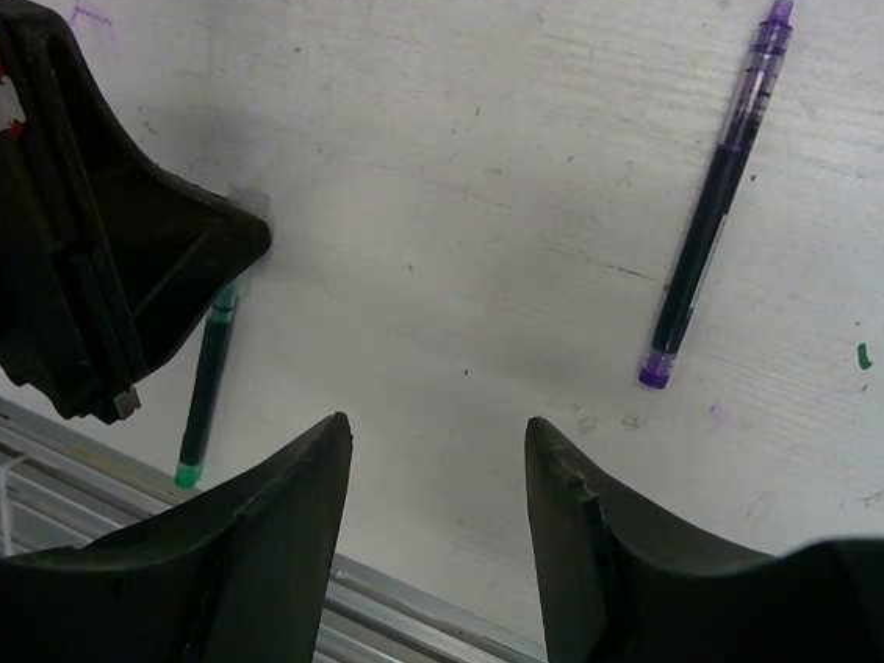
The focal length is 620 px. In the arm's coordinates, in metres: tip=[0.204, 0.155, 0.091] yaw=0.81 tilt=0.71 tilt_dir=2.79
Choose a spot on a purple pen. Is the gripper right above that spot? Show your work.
Purple pen: pixel (765, 57)
Where the gripper would land: (517, 357)
Error right in the image: about 0.071 m
Error up in the image: about 0.094 m
Image right, in the arm's axes = (cos(yaw), sin(yaw)) = (cos(0.81), sin(0.81)) = (0.689, 0.724)
Image up, in the arm's axes = (-sin(yaw), cos(yaw)) = (-0.724, 0.689)
Move = error right * image right + error up * image up = 0.071 * (0.689, 0.724) + 0.094 * (-0.724, 0.689) = (-0.019, 0.116) m
New position = tip + move = (0.204, 0.155) + (-0.019, 0.116) = (0.185, 0.271) m
Distance to move = sqrt((-0.019)^2 + 0.116^2) = 0.118 m
Lined up (within 0.02 m)? 0.118 >= 0.02, so no
